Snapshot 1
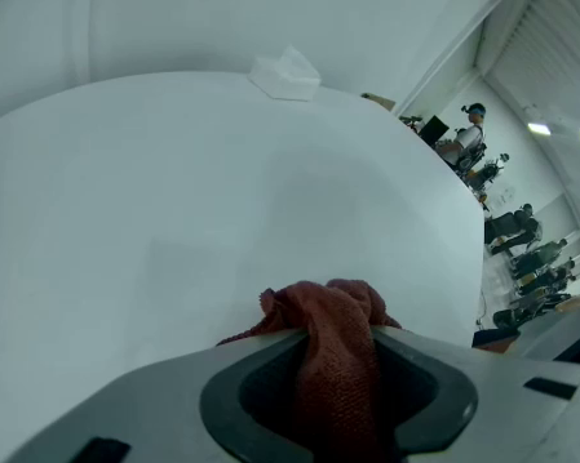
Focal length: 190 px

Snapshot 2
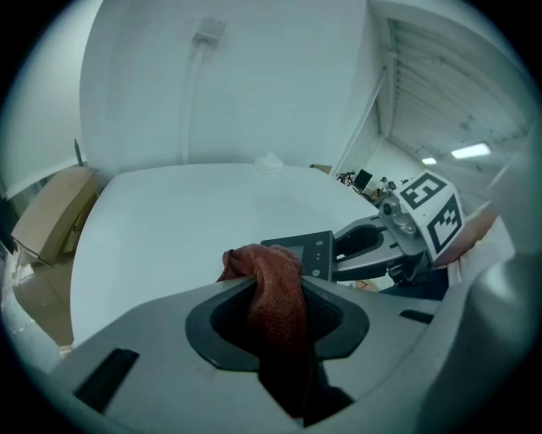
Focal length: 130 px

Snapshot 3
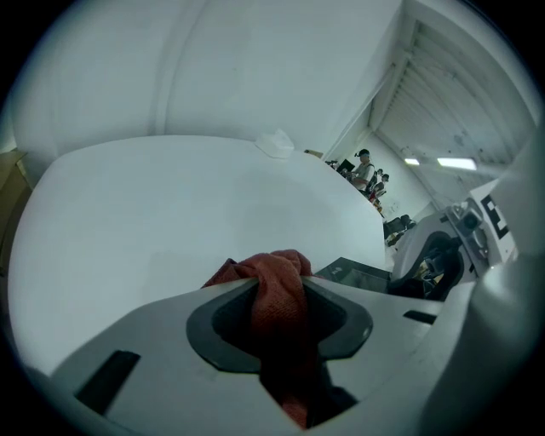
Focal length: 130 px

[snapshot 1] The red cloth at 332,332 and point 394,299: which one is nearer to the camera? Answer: the red cloth at 332,332
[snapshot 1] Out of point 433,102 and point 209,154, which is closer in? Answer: point 209,154
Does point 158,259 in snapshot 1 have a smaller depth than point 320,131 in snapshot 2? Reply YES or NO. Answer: YES
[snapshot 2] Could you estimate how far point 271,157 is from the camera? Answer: 53.5 cm
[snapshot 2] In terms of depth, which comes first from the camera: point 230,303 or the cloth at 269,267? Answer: point 230,303
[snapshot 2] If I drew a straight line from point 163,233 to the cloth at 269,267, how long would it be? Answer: 24.4 cm
